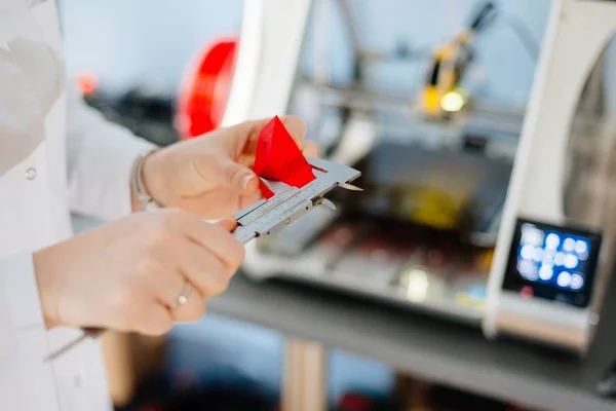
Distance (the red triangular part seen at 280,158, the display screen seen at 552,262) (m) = 0.54
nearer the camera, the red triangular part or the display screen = red triangular part
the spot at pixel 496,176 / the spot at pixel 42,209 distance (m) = 0.70
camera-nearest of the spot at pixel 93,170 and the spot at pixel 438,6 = spot at pixel 93,170
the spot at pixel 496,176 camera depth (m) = 1.48
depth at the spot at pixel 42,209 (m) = 1.05
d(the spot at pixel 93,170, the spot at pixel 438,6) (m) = 0.81
